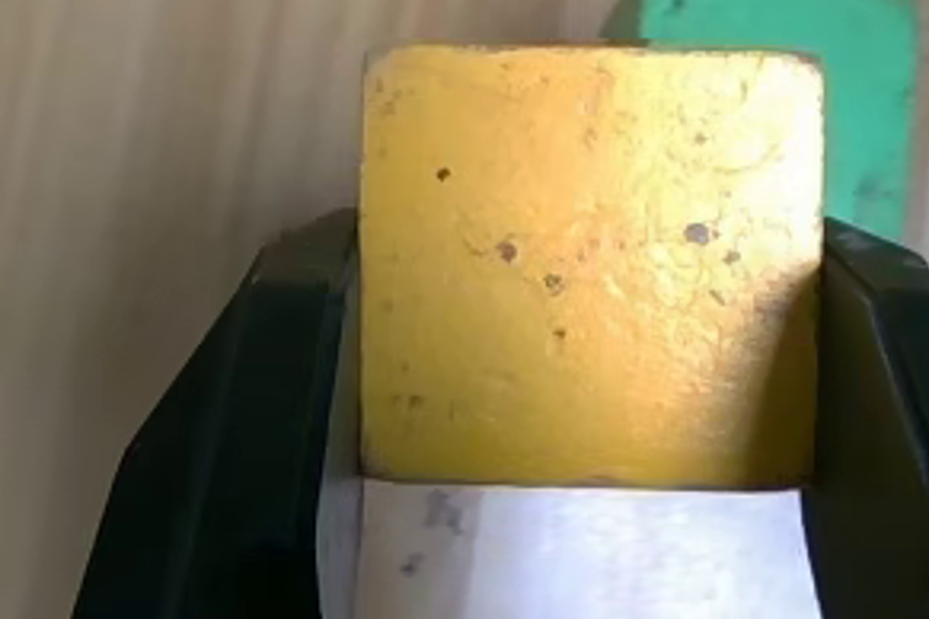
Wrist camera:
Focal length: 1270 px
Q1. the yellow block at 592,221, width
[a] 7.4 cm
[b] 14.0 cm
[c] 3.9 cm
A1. c

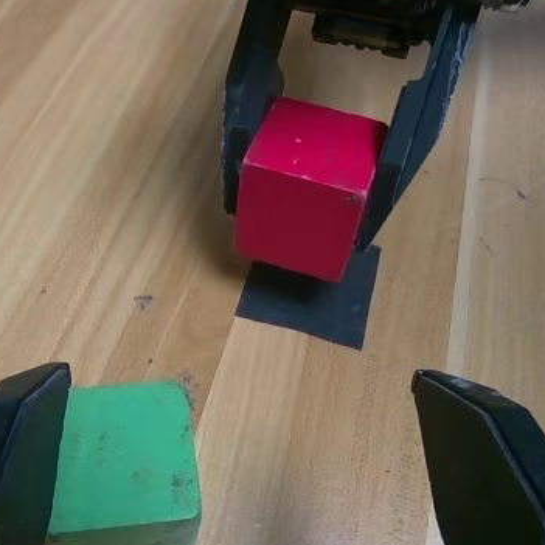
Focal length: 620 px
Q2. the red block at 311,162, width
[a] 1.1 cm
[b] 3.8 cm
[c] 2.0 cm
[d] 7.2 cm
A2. b

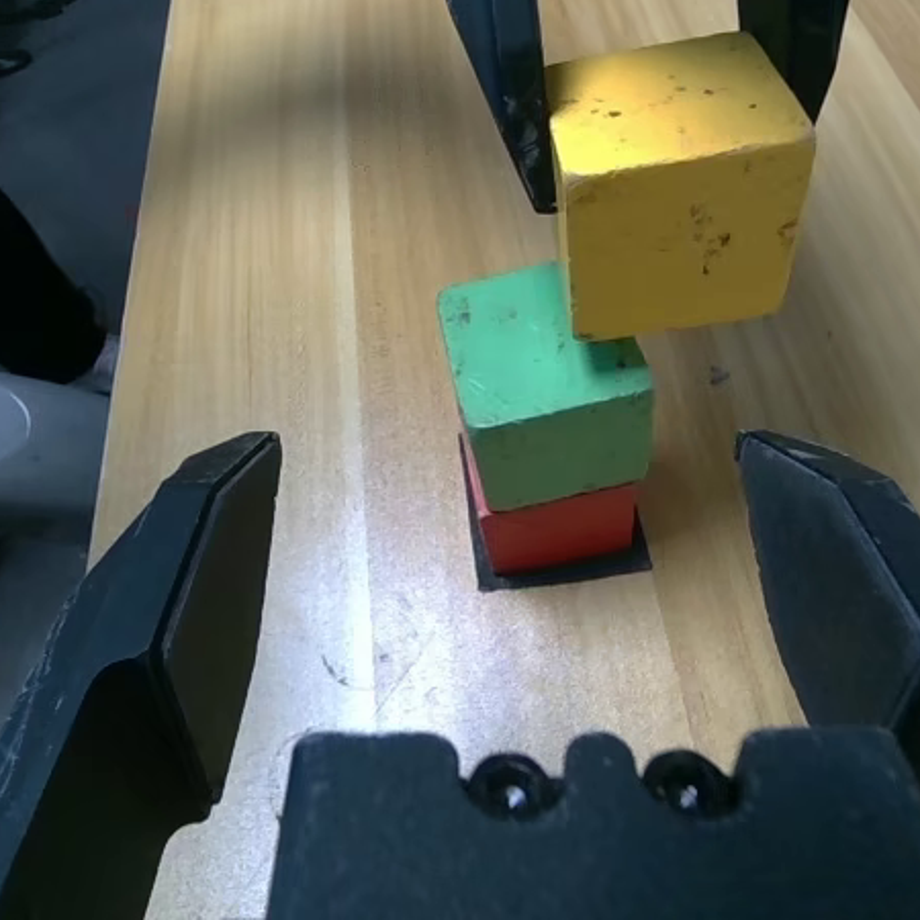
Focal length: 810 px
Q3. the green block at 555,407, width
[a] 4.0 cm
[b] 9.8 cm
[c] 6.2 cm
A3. a

